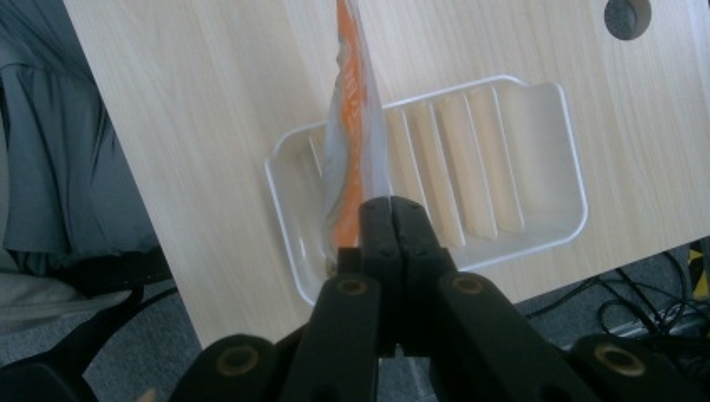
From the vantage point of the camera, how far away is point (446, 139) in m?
0.333

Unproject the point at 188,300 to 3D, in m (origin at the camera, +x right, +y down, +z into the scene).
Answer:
(-0.163, 0.097, 0.357)

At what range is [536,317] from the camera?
1040 mm

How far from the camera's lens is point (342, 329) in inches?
2.39

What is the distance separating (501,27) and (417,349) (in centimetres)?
36.1

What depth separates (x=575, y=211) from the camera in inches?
11.39

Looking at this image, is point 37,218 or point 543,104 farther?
point 37,218

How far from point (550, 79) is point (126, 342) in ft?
3.661

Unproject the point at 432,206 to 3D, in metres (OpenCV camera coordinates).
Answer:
(0.074, 0.004, 0.341)

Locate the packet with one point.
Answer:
(352, 126)

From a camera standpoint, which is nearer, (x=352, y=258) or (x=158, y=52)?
(x=352, y=258)

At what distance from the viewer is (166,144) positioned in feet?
1.119

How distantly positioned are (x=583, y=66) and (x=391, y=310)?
39.4 centimetres

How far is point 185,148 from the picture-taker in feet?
1.122

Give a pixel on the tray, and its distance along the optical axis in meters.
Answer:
(536, 168), 0.327 meters

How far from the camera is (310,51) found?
339 mm

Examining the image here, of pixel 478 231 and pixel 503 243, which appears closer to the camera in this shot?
pixel 503 243

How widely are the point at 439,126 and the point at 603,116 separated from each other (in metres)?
0.184

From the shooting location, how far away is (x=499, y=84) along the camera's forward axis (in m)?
0.310
